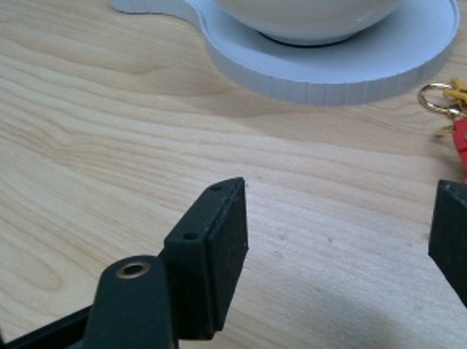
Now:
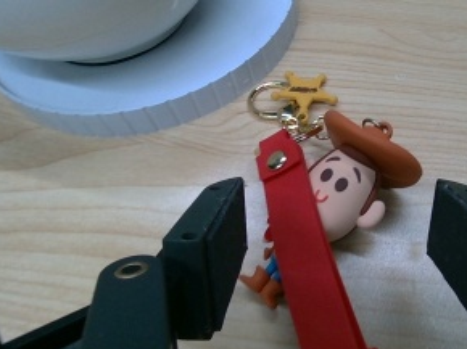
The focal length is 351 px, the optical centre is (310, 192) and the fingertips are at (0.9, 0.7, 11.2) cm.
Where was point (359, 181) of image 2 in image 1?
out of view
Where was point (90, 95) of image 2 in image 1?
[294, 68]
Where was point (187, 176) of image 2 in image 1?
[372, 143]
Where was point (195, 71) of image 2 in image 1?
[383, 63]
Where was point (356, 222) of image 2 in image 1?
out of view
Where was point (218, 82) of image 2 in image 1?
[403, 74]
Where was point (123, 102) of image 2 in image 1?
[321, 77]
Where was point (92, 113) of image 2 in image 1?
[301, 81]
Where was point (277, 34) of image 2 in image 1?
[448, 47]
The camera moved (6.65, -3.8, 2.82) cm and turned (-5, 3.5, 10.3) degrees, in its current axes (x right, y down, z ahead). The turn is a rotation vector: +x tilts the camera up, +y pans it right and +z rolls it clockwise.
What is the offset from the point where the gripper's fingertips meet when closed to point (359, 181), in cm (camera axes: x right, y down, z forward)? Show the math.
In image 1: out of view, so can't triangulate
Depth ~ 11.6 cm
Right of the camera = (x - centre x) * depth / focal length = (359 - 310) * 11.6 / 351 = 1.6 cm
Down from the camera = (y - centre y) * depth / focal length = (181 - 192) * 11.6 / 351 = -0.4 cm
From the fingertips = (right, down, depth) - fingertips = (1.6, -0.4, 11.6) - (0.9, 0.7, 11.2) = (0.7, -1.1, 0.4) cm
If I closed now, would that point be between the fingertips? maybe
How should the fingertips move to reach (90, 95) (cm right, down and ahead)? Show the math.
In image 1: (294, 68)
Lens distortion: small
With the camera's turn undone = (294, 68) rotated by (5, -3.5, -10.3) degrees = (246, 39)
Shift in x = 246 - 90 = 156 px
Pixels from centre = 246 - 310 = -64 px
Depth = (focal length * move right - pixels from centre * move ahead) / shift = (351 * 6.65 - (-64) * 2.82) / 156 = (2334.15 - (-180.48)) / 156 = 2514.63 / 156 = 16.1 cm
Right of the camera = (x - centre x) * depth / focal length = (90 - 310) * 16.1 / 351 = -10.1 cm
Down from the camera = (y - centre y) * depth / focal length = (95 - 192) * 16.1 / 351 = -4.4 cm
From the fingertips = (right, down, depth) - fingertips = (-10.1, -4.4, 16.1) - (0.9, 0.7, 11.2) = (-11.0, -5.1, 4.9) cm
If I closed now, would that point be between the fingertips? no
